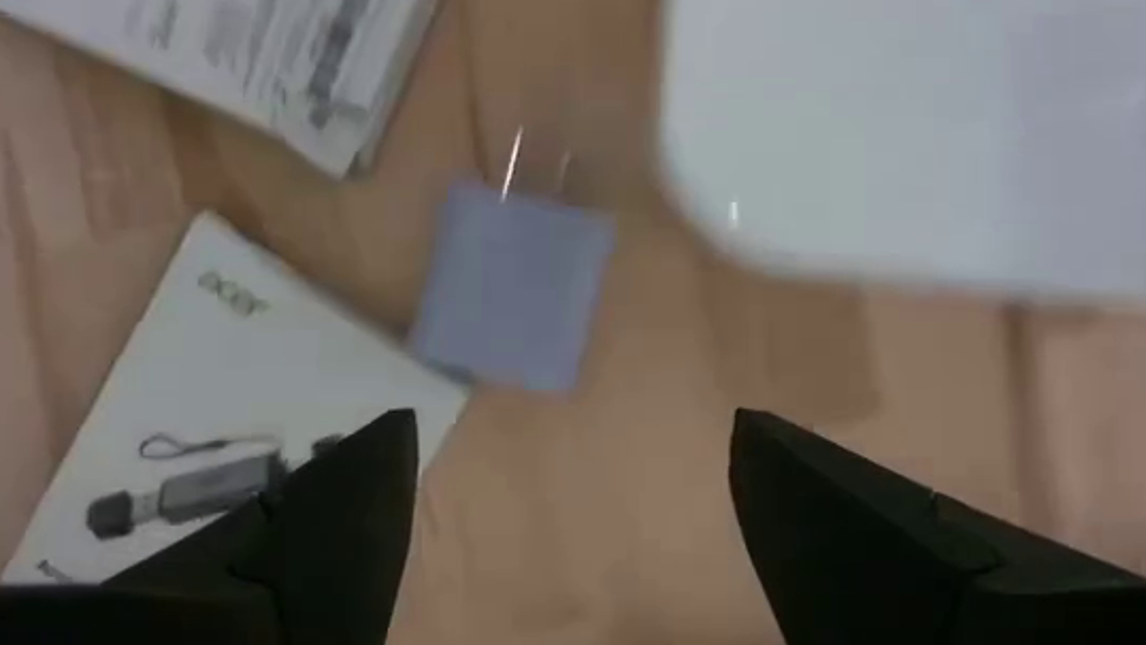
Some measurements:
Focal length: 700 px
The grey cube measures 2 in across.
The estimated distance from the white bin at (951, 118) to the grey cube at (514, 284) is 5 in.
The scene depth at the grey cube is 7 in.
